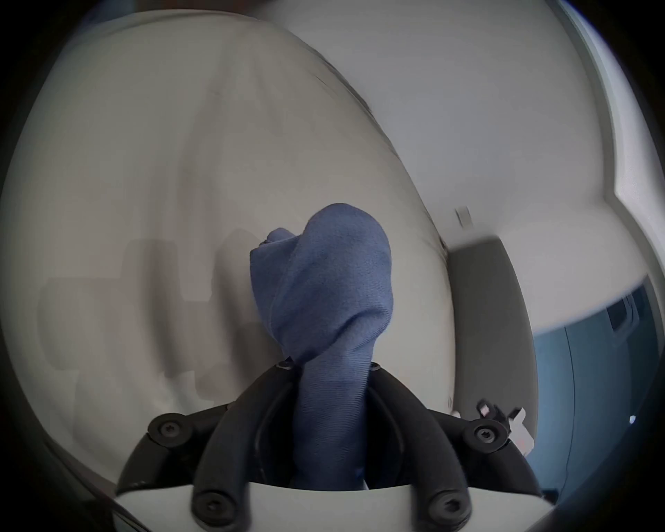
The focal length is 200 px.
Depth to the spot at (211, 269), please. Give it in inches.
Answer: Somewhere near 6.1 inches.
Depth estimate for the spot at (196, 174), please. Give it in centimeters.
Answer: It's about 15.6 centimeters away.
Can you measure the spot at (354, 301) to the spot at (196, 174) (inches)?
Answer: It's about 7.8 inches.
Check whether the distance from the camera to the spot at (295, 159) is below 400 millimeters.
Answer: Yes.
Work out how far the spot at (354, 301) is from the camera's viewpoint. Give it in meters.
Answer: Somewhere near 0.087 meters.
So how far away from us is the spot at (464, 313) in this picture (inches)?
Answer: Roughly 42.8 inches.
